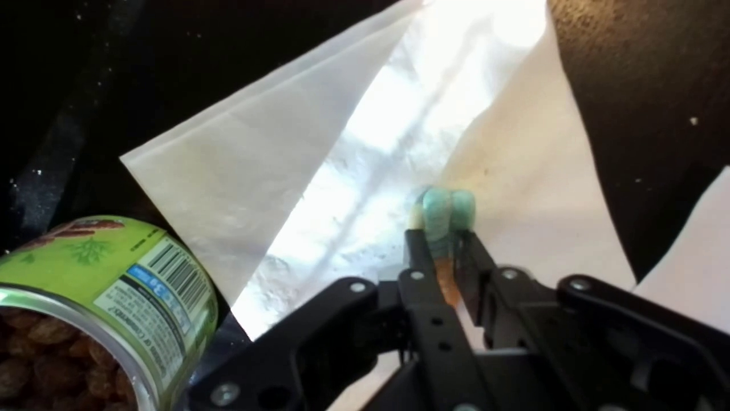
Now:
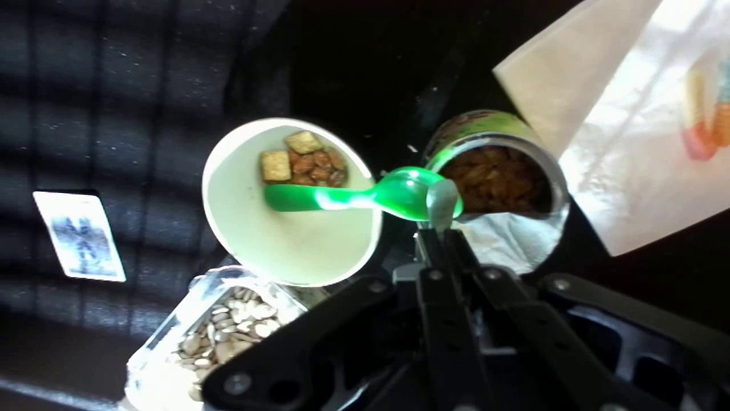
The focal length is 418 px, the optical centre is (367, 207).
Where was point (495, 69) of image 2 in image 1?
[125, 158]
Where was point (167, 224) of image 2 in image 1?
out of view
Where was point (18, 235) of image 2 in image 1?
out of view
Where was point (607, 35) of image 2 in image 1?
[288, 138]
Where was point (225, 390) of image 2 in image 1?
on the gripper
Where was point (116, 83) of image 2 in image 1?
out of view
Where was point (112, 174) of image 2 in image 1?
out of view
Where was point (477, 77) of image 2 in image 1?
[105, 165]
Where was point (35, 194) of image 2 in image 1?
out of view
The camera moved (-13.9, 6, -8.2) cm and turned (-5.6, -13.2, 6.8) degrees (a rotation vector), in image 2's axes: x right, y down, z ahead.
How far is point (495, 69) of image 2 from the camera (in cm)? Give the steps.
Match in image 1: (125, 158)
Lens distortion: small
With the camera's turn undone = (125, 158) rotated by (5.6, 13.2, -6.8) degrees = (232, 144)
Disparity in x = 232 - 495 = -263 px
Pixels from centre = 232 - 367 = -135 px
Depth = (focal length · move right - pixels from centre · move ahead) / disparity = (418 · (-13.9) - (-135) · (-8.2)) / (-263) = (-5810.2 - 1107) / (-263) = -6917.2 / (-263) = 26.3 cm
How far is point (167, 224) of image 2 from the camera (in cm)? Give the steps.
Match in image 1: out of view, so can't triangulate
Estimated depth ≈ 36.3 cm
